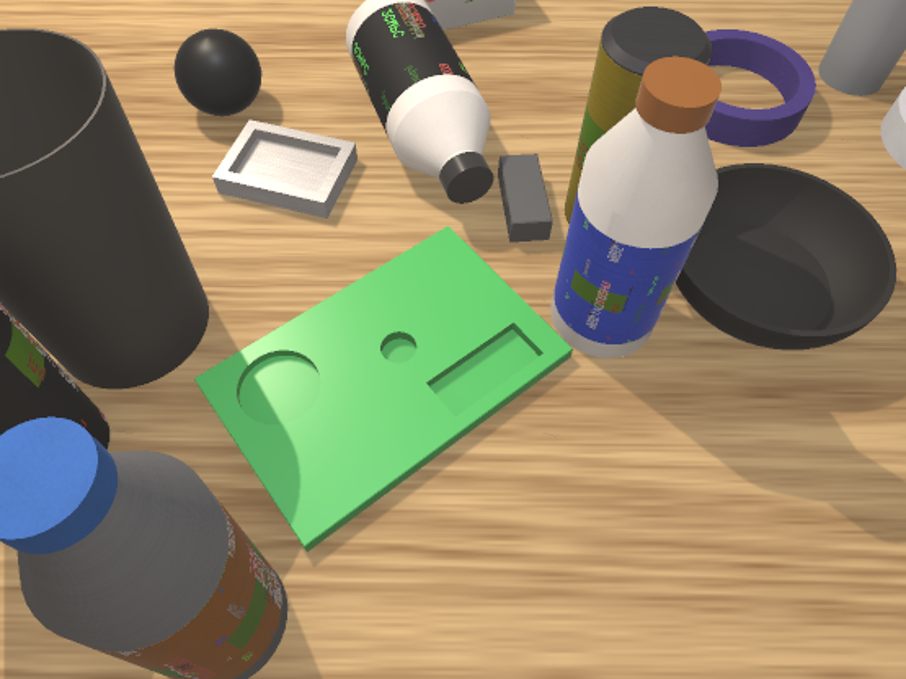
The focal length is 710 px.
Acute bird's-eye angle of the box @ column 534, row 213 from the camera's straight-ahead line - 7°
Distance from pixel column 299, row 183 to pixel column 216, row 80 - 8.6 cm
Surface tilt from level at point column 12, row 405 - 90°
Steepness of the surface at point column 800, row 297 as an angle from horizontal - 0°
